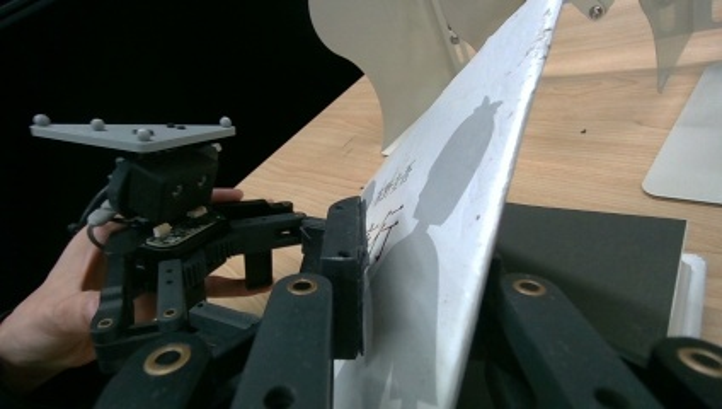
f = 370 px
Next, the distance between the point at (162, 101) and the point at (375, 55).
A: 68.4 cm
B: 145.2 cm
A
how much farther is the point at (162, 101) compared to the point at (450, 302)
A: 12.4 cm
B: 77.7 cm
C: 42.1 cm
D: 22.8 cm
B
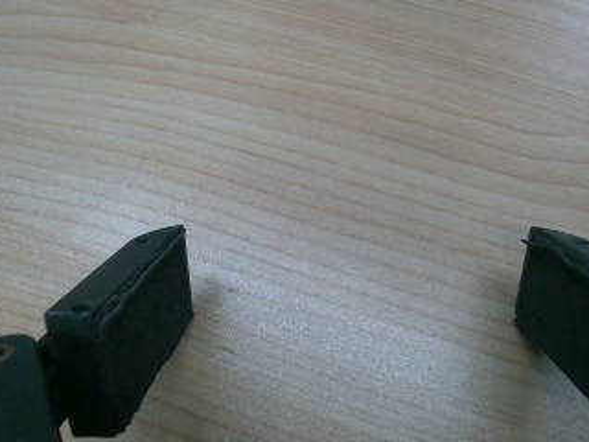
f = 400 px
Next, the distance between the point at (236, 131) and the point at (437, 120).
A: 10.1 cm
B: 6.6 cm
B
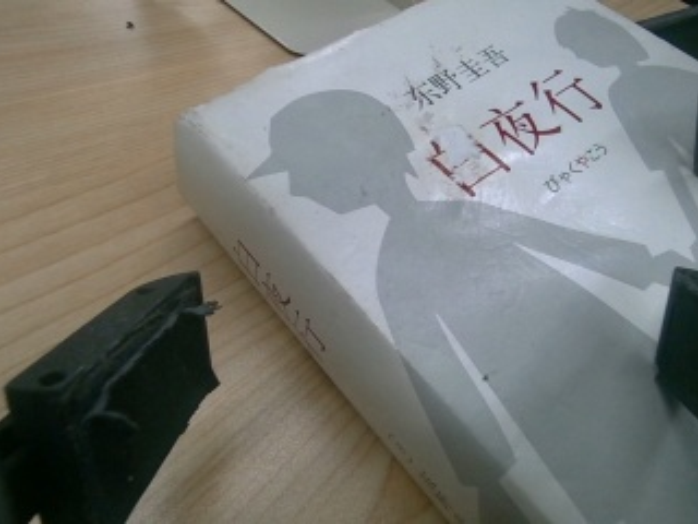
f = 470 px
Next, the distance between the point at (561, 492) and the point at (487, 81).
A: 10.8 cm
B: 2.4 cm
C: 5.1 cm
A
